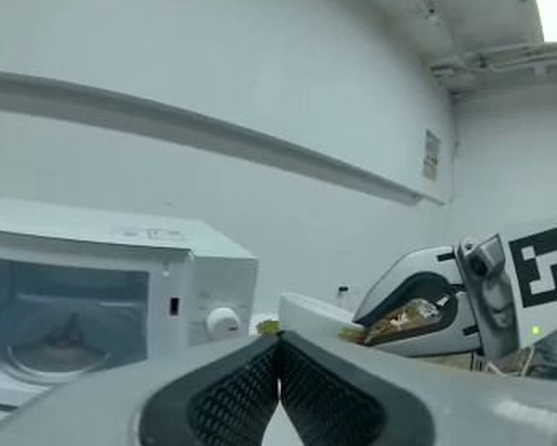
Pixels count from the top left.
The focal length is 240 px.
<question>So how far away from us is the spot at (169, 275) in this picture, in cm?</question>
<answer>26.7</answer>
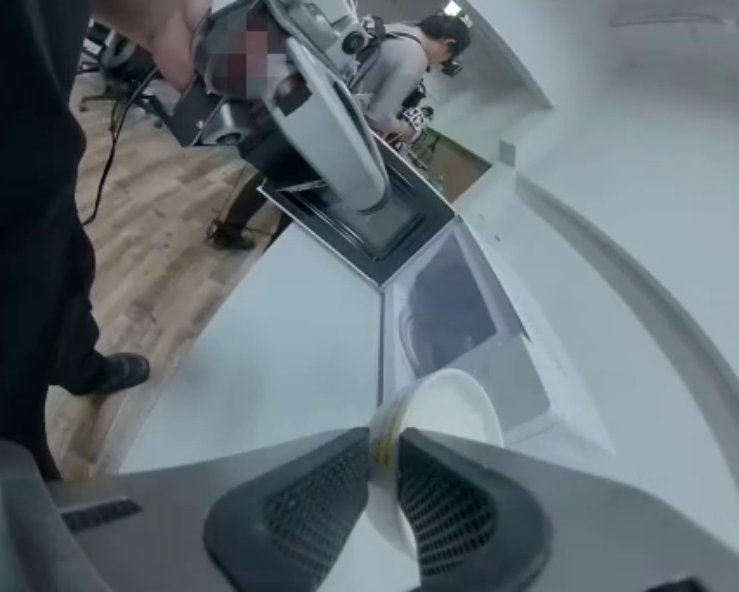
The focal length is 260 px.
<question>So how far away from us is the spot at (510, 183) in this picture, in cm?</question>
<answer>217.1</answer>
